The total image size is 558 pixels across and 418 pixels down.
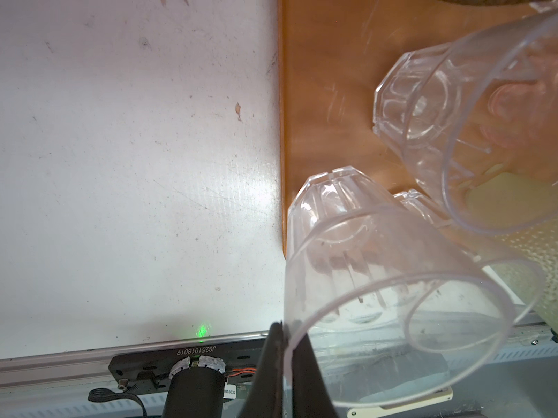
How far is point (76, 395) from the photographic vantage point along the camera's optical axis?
309 millimetres

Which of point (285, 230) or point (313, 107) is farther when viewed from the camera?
point (285, 230)

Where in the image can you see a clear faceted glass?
(366,253)

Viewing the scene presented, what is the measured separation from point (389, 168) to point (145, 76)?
184mm

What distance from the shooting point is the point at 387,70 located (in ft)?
0.502

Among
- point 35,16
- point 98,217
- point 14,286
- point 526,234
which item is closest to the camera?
point 35,16

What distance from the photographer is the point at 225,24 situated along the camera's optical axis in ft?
0.454

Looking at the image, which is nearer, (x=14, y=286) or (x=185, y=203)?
(x=185, y=203)

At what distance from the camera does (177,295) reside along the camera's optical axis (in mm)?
244

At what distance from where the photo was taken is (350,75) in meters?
0.153

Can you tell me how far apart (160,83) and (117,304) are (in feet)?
0.688

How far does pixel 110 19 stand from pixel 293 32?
0.342 ft

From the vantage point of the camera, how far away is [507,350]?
35.3cm

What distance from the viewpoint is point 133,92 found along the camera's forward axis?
15.3 centimetres

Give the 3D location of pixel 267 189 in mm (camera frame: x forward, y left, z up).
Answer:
(193, 9, 15)

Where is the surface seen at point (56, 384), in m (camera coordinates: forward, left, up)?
(0.298, 0.273, -0.201)

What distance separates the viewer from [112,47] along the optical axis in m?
0.141

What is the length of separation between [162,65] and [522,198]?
0.264m
